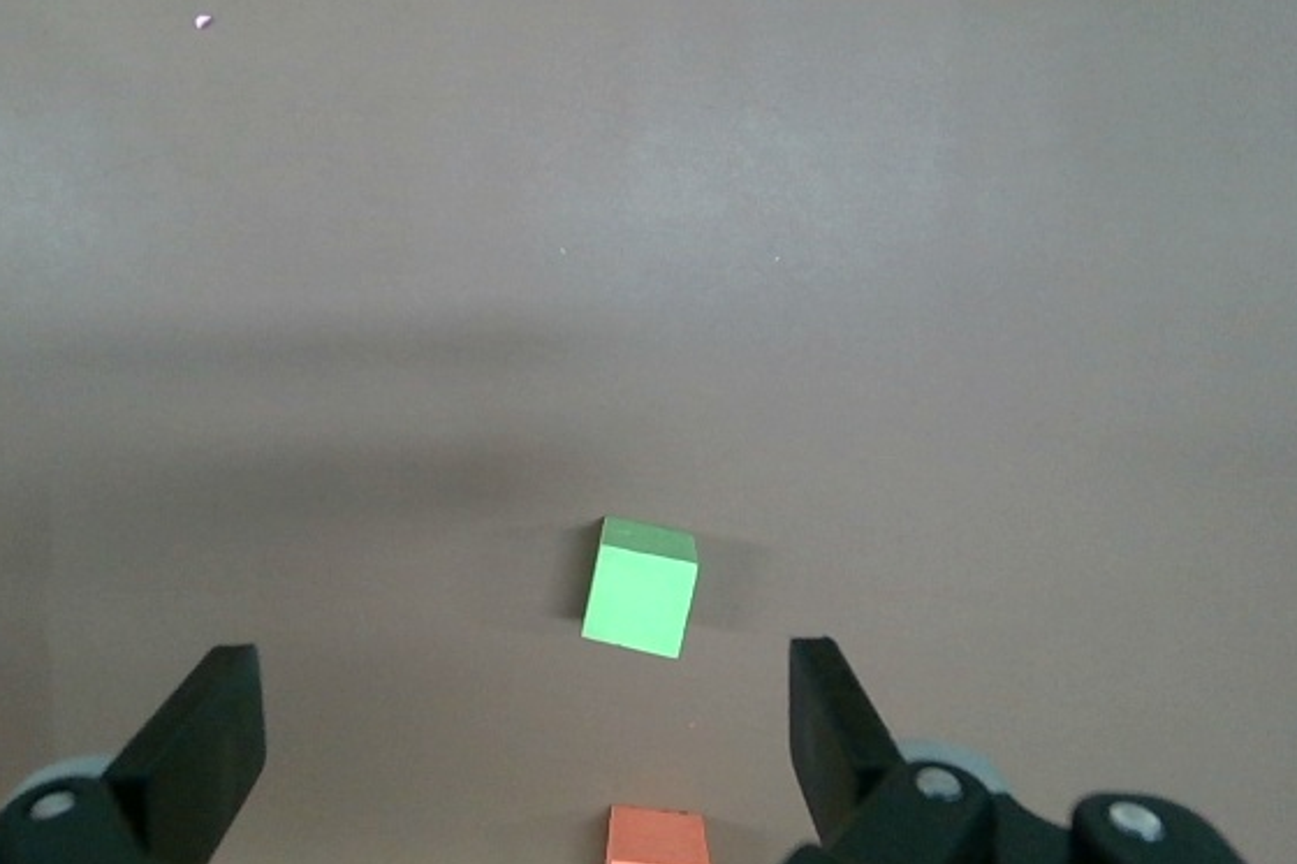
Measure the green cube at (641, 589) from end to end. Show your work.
Physical size: about 7.5 cm
Edge pixels: (630, 646), (655, 526)
Apparent size = sqrt((655 - 630)^2 + (646 - 526)^2) = 123 px
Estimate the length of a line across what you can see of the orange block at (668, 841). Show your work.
Physical size: about 6.4 cm
Edge pixels: (607, 841), (705, 841)
Apparent size = 705 - 607 = 98 px
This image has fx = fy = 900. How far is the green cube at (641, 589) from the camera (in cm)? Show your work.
Distance = focal length * physical size / apparent size = 900 * 7.5 / 123 = 54.9 cm
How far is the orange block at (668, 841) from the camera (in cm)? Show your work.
Distance = focal length * physical size / apparent size = 900 * 6.4 / 98 = 58.8 cm
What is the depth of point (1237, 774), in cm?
59.8
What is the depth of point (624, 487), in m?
0.587
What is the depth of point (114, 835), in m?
0.097
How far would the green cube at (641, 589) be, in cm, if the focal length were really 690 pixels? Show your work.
Distance = focal length * physical size / apparent size = 690 * 7.5 / 123 = 42.1 cm
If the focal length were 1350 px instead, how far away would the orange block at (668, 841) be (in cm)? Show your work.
Distance = focal length * physical size / apparent size = 1350 * 6.4 / 98 = 88.2 cm
